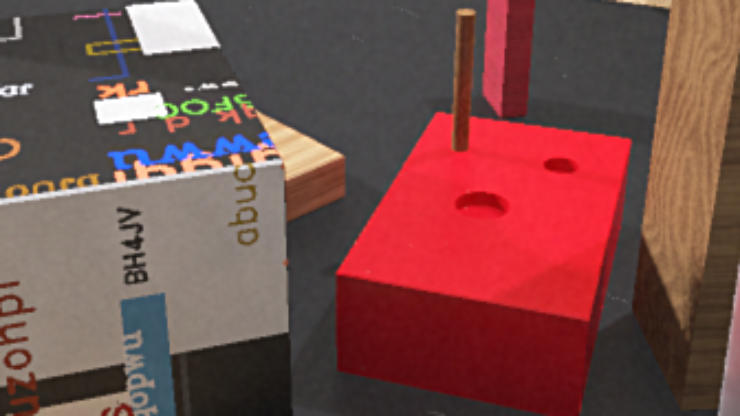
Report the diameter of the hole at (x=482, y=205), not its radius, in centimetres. 1.7
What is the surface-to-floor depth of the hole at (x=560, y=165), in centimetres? 0.5
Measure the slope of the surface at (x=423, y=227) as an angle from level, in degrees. 0
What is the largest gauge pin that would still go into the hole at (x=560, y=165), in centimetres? 1.1
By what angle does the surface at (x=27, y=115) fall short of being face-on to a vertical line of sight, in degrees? 0
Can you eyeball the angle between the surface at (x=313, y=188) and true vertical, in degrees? 0
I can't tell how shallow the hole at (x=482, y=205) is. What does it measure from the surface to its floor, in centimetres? 0.5
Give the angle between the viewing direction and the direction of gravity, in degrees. 60
